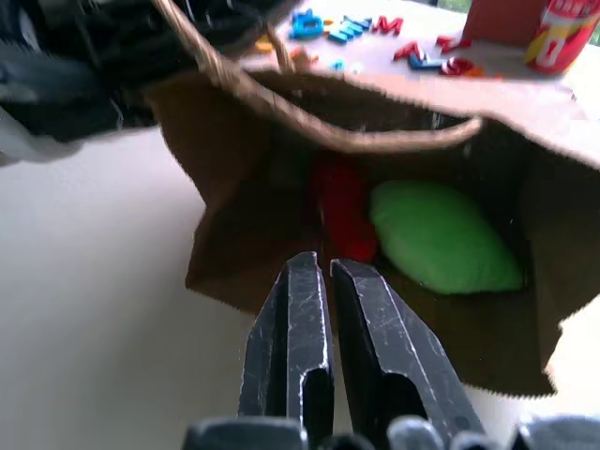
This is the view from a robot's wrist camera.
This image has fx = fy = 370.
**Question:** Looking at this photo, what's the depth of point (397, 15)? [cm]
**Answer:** About 53.2cm.

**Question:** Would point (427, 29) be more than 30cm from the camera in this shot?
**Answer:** Yes.

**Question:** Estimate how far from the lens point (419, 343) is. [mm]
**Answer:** About 64mm.

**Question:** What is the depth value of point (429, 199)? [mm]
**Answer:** About 208mm.

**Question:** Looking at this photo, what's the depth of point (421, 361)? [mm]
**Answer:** About 61mm.

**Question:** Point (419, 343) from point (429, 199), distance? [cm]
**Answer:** About 15.8cm.

